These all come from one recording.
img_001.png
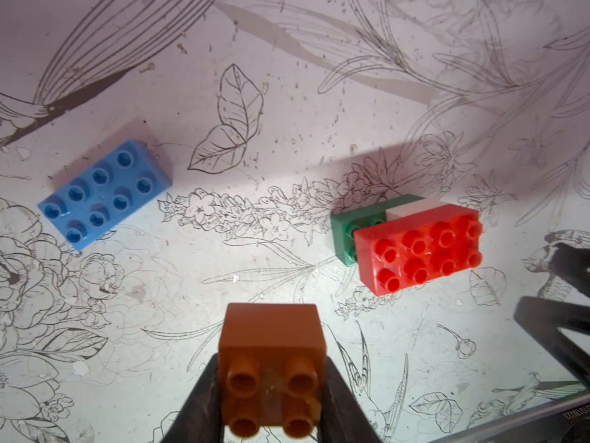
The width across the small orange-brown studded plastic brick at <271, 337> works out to 31mm.
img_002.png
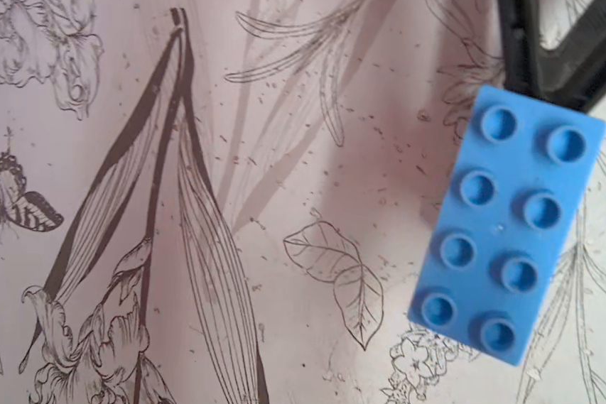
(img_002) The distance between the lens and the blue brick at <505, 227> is 119mm.
